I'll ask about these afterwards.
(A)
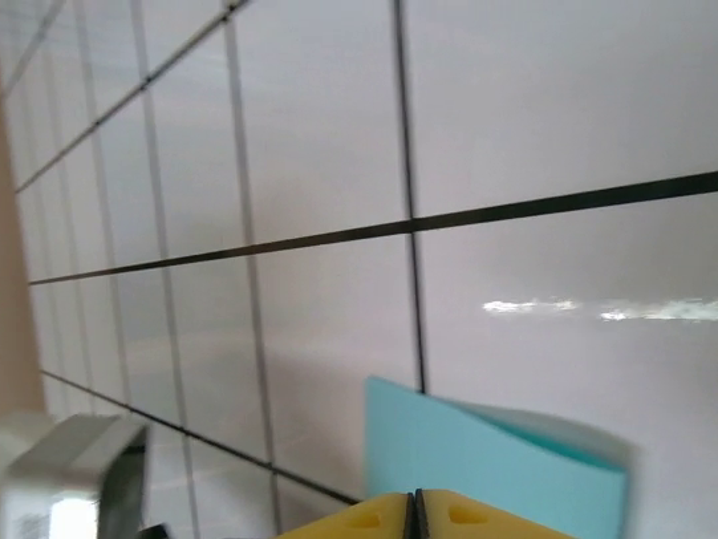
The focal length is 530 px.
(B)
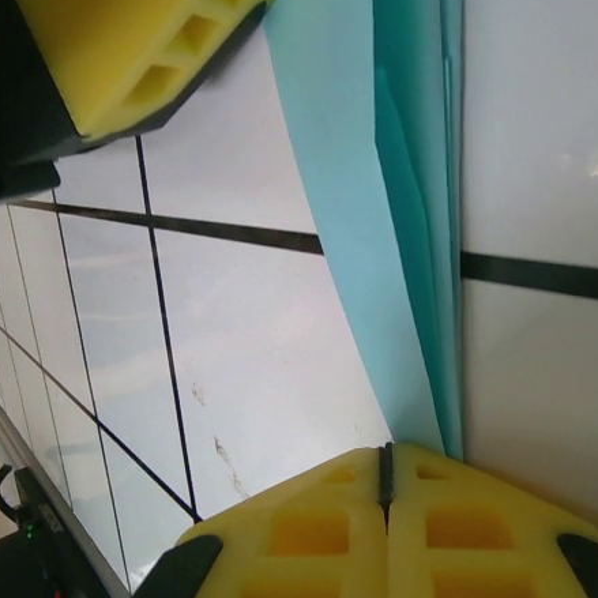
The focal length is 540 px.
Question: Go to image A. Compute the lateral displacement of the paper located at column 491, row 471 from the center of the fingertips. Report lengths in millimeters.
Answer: right by 23 mm

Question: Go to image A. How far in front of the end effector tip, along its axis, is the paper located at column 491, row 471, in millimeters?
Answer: 48 mm

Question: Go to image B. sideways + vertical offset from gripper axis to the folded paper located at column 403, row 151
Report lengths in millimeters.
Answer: right by 2 mm, then up by 54 mm

